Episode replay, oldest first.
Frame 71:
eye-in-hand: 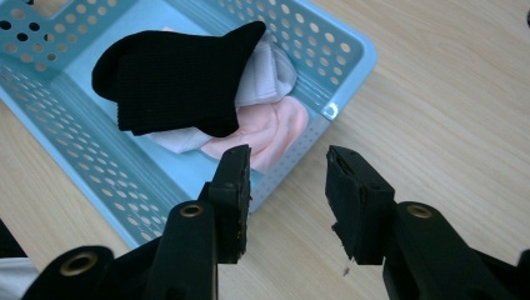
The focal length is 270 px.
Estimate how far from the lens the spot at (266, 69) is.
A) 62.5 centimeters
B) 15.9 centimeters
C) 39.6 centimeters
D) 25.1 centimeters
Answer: D
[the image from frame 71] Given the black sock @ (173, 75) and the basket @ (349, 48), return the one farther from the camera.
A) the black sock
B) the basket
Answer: A
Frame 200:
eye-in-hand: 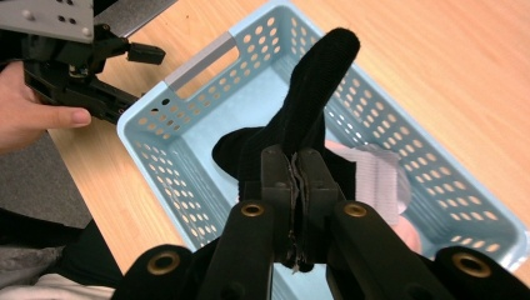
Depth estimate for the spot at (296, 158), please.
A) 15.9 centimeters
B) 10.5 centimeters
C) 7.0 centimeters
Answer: B
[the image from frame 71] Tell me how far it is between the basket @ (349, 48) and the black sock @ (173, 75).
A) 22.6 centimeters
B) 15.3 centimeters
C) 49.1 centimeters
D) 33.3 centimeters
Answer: B
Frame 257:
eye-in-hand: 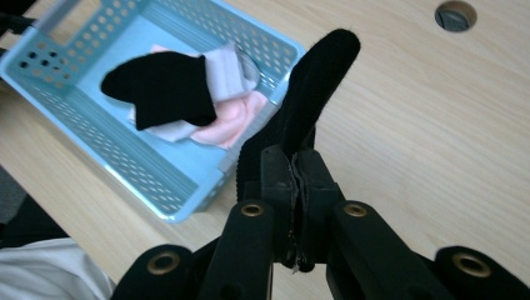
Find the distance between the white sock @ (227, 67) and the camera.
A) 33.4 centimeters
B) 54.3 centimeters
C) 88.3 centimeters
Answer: A
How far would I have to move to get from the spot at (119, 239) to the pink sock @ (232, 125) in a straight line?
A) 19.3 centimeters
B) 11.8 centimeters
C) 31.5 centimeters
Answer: A
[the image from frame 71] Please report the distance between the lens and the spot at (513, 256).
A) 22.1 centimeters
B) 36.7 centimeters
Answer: A
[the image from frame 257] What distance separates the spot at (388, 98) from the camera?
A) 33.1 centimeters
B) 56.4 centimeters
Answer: A
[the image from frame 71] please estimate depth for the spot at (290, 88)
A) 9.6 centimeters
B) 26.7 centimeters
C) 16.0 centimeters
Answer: B
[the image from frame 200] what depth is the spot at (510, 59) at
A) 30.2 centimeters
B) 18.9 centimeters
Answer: A
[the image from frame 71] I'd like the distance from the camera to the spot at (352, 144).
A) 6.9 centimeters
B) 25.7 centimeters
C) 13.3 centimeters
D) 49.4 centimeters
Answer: B
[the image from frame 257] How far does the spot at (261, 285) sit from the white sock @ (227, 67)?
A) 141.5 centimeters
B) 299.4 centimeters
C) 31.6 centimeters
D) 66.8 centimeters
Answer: C
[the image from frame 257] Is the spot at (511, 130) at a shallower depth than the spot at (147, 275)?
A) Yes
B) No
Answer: B
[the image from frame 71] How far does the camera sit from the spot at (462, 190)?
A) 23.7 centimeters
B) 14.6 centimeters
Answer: A
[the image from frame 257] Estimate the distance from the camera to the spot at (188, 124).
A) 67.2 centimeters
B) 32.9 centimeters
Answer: B
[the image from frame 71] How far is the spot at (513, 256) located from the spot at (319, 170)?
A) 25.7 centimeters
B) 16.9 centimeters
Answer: B
